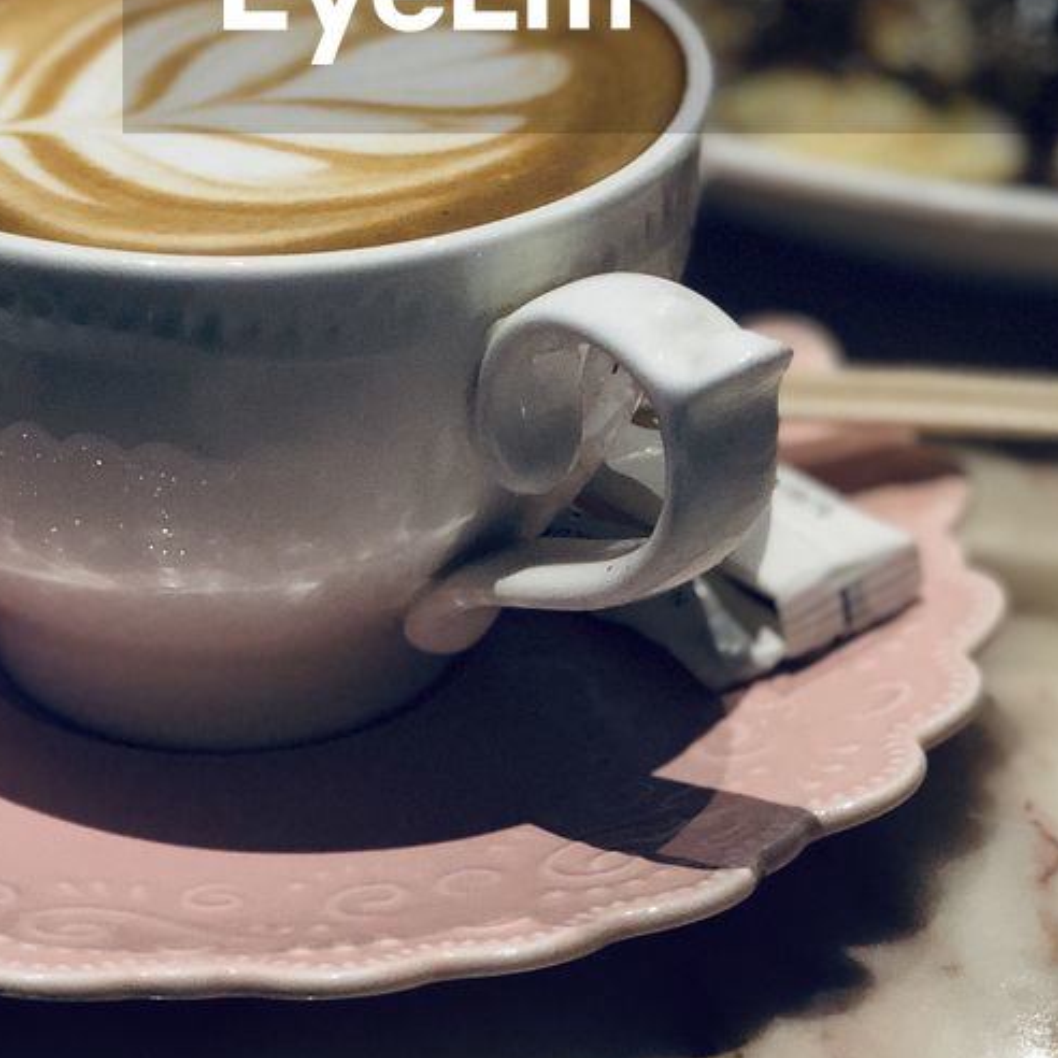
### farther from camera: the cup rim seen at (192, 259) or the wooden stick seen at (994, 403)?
the wooden stick

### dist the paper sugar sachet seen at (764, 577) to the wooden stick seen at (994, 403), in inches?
2.2 inches

